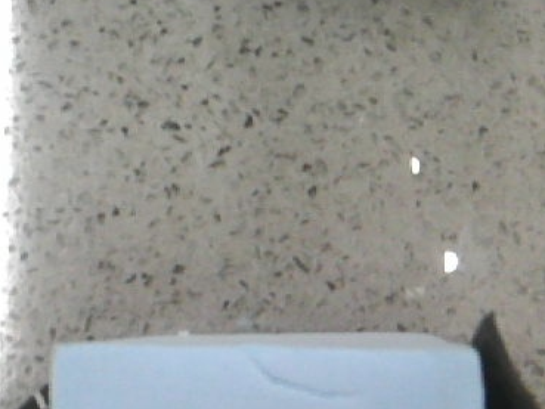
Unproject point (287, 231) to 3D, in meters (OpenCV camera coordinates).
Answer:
(0.003, 0.006, 0.165)

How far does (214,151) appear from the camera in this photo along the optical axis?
0.16 meters

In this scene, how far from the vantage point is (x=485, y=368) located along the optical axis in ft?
0.49

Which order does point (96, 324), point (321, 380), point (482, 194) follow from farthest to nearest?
point (482, 194) → point (96, 324) → point (321, 380)

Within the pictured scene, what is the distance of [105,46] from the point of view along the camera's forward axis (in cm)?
16.2

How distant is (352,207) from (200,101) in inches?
1.68

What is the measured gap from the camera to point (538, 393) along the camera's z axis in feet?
0.57

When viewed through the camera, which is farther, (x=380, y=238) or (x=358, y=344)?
(x=380, y=238)

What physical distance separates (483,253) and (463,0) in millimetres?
62

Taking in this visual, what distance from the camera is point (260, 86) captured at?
0.17 metres

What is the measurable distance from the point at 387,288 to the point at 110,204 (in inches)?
2.60

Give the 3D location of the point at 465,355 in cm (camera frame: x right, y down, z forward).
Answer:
(2.6, 2.0, 9.8)

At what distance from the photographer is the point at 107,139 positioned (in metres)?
0.16

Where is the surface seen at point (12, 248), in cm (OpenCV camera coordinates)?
(-5.5, 0.9, 15.2)

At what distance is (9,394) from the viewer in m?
0.15

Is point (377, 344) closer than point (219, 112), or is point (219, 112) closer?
point (377, 344)

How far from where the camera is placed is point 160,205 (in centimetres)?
16.0

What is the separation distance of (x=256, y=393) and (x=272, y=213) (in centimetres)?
7.3

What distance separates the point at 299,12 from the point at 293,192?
0.04 metres

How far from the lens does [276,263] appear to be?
0.537 feet

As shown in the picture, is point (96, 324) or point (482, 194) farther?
point (482, 194)

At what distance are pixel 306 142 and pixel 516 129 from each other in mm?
53

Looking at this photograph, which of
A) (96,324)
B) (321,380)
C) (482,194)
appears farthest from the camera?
(482,194)
